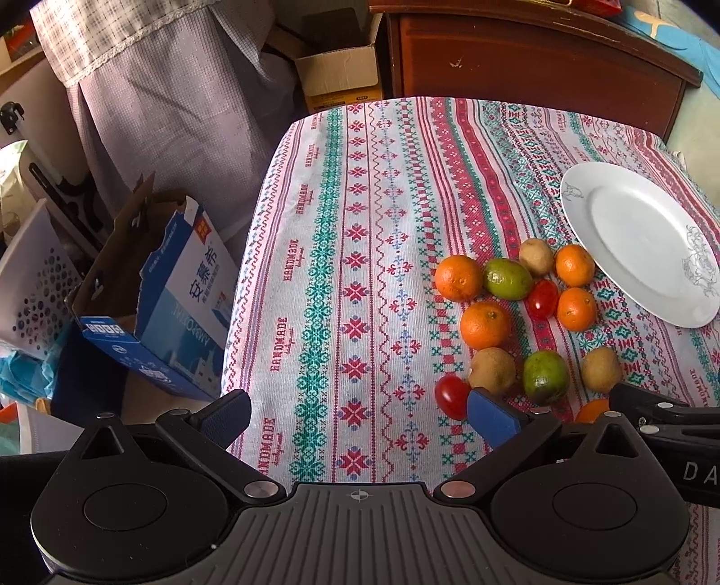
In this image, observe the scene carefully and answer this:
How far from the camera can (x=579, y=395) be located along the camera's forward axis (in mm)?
176

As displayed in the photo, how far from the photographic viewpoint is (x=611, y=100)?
0.976 feet

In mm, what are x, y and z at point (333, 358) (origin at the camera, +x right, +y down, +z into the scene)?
(-17, 29, 207)

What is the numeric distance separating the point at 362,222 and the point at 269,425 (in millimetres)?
170

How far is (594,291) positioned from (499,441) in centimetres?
18.3

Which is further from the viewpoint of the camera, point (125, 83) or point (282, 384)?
point (125, 83)

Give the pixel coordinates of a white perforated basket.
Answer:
[32,275]

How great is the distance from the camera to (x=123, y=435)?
0.068 m

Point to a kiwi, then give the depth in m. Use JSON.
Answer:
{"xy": [493, 370], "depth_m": 0.170}

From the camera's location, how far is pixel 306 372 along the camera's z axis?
201mm

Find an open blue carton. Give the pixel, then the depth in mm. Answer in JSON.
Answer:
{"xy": [158, 297], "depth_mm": 372}

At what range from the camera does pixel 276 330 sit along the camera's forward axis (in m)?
0.222

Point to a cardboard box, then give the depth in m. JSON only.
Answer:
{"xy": [342, 77], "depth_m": 0.431}

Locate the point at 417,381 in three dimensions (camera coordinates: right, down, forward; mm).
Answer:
(33, 42, 195)

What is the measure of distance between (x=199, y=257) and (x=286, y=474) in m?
0.398

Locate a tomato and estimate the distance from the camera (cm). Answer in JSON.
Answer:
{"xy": [451, 396], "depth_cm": 17.4}

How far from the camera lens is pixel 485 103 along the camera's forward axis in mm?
329

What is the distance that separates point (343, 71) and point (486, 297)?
1.413ft

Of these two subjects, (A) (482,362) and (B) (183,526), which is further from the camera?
(A) (482,362)

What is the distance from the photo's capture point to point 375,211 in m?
0.272

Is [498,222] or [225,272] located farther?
[225,272]

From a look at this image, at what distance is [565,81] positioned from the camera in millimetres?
294
